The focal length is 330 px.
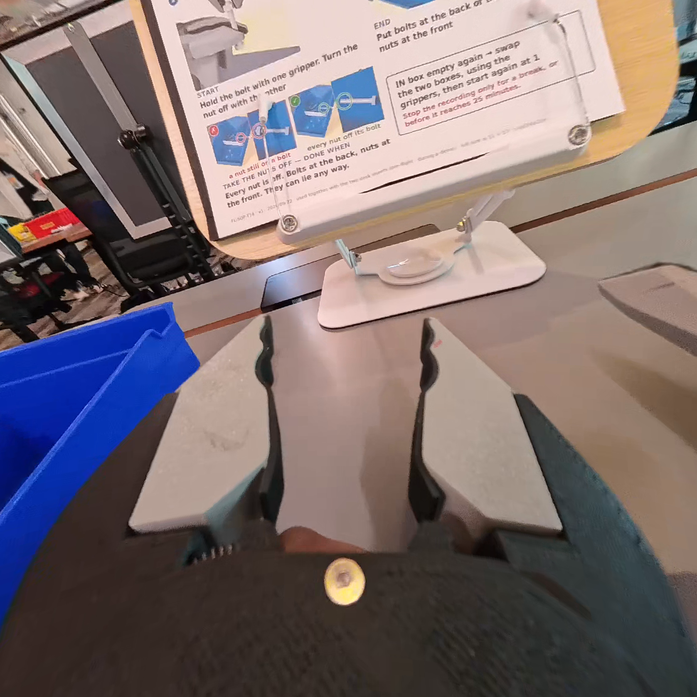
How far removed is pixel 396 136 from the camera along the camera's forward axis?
230 millimetres

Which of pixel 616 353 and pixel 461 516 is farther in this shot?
pixel 616 353

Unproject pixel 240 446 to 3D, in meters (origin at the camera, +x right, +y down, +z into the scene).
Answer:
(-0.025, 0.022, 0.076)

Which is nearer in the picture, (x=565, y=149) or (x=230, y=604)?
(x=230, y=604)

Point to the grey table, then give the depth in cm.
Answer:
(575, 402), 20.0 cm

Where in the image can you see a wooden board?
[641,57]

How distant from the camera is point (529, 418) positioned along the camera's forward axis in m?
0.083

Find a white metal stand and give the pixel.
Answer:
(433,285)

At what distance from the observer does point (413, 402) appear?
0.774ft

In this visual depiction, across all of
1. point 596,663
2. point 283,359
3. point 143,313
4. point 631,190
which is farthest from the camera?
point 631,190

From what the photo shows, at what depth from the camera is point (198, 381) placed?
0.309 feet

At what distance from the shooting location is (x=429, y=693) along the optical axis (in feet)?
0.131

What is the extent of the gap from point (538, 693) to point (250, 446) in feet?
0.198

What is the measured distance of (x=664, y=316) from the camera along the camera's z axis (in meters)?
0.103

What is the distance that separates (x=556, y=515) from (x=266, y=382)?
0.083m

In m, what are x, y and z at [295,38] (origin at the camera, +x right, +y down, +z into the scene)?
(-0.037, -0.213, 0.230)

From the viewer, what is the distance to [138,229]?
2.227 ft

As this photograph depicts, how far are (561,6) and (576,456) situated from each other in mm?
291

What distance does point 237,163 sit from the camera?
0.809 feet

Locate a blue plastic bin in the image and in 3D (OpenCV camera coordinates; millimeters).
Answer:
(57, 402), at (-244, 46, 279)

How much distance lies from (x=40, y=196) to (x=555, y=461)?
6148 millimetres
